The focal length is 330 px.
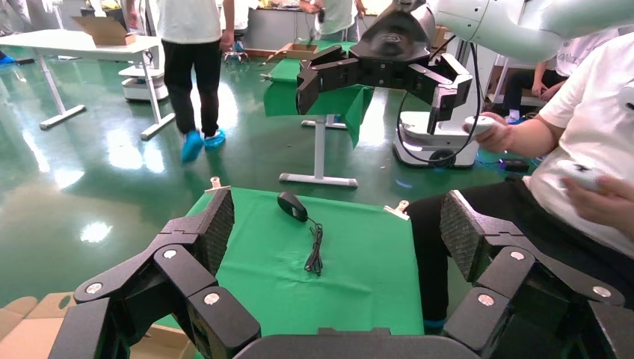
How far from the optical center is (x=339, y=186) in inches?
84.57

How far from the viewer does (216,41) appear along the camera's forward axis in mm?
2000

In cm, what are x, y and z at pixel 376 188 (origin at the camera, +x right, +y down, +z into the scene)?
(38.5, 3.5, 214.3)

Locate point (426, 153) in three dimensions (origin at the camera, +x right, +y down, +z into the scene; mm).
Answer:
(769, -211, 2299)

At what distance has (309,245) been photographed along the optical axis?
763mm

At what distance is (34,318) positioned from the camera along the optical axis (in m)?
0.63

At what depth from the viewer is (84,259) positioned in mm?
1566

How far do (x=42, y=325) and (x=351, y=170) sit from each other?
6.204 ft

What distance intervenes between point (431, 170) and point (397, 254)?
69.28 inches

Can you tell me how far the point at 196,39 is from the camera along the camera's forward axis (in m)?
1.91

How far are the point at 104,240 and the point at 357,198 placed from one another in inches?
55.85

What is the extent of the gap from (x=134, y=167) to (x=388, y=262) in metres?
2.12

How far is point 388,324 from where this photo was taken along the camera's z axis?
59.8cm

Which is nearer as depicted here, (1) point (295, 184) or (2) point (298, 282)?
(2) point (298, 282)

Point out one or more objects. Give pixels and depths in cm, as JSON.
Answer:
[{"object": "mouse", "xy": [292, 206], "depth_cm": 82.8}, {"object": "seated person", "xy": [576, 157], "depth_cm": 65.9}]

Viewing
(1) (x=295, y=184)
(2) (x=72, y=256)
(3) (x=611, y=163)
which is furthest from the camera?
(1) (x=295, y=184)

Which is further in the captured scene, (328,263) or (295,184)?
(295,184)

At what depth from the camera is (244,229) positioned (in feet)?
2.63
